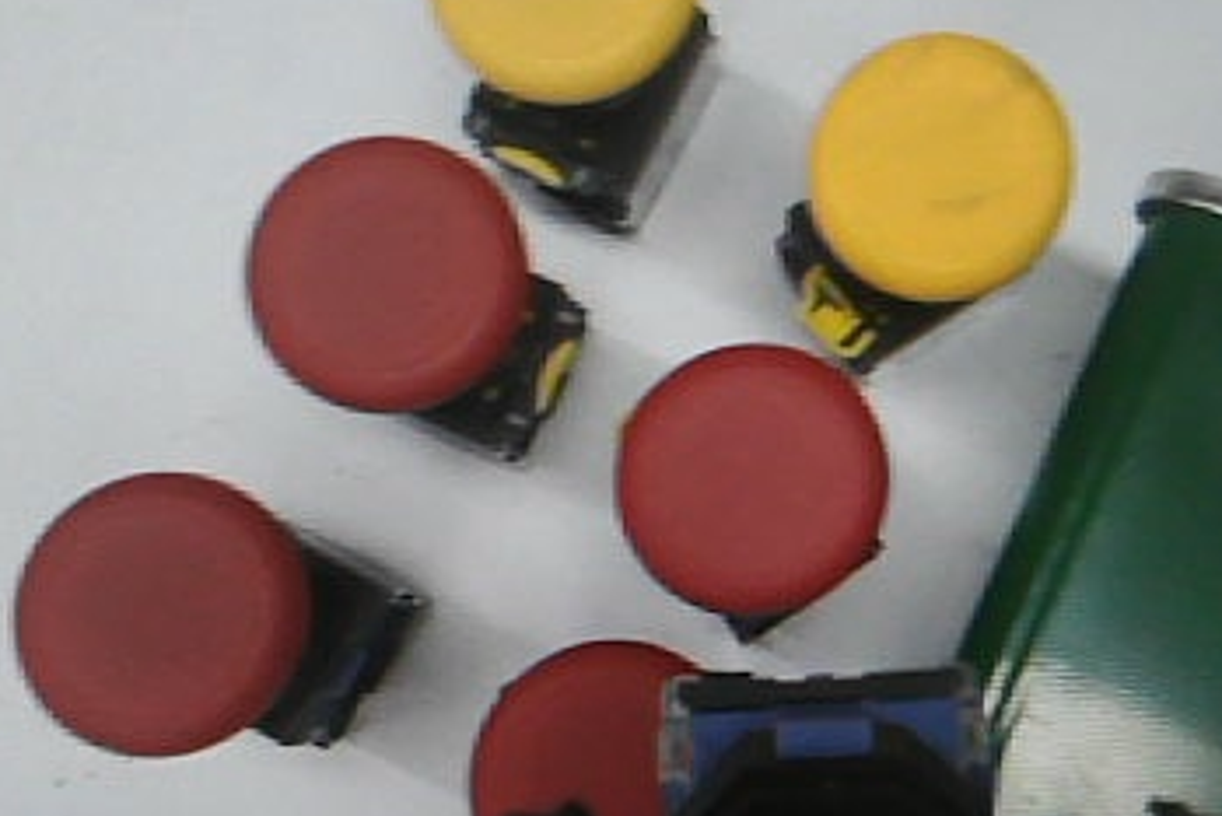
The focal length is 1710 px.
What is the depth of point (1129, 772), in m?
0.243
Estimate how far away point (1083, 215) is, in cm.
31.9
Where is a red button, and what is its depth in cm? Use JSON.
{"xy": [166, 593], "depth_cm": 23.2}
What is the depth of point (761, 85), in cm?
31.7
